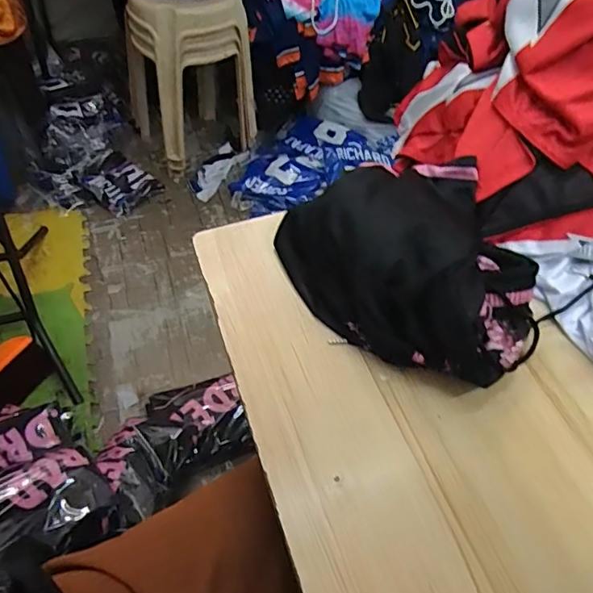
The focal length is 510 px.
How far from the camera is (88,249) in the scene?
1.498 m

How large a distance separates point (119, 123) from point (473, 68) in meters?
1.468

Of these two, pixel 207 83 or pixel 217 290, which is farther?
pixel 207 83

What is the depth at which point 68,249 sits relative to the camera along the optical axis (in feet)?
4.866

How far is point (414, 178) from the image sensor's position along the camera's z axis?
0.589 meters

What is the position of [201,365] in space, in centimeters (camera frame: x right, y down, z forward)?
(-23.9, 17.3, 127.5)

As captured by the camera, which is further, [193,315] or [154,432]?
[193,315]

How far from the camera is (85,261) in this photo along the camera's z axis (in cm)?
146.7

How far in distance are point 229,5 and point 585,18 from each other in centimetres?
112.8

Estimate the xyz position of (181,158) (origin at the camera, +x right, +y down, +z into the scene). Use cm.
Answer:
(-37.1, -44.1, 164.5)

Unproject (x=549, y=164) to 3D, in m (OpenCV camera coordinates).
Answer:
(0.262, -0.136, 0.547)

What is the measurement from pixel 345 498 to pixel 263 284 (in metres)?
0.255

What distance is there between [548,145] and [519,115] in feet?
0.164

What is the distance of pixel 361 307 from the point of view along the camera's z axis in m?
0.522

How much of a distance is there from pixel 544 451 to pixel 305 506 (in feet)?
0.737

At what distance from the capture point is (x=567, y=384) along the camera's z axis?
1.700 feet

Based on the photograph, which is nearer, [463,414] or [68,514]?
[463,414]

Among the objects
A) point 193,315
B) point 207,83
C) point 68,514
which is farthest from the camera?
point 207,83

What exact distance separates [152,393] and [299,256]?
0.762 metres

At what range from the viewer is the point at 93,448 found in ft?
3.653

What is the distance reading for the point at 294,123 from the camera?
186.3 cm

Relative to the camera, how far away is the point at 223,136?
185.7 centimetres

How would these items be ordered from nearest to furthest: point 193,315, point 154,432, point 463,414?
point 463,414, point 154,432, point 193,315
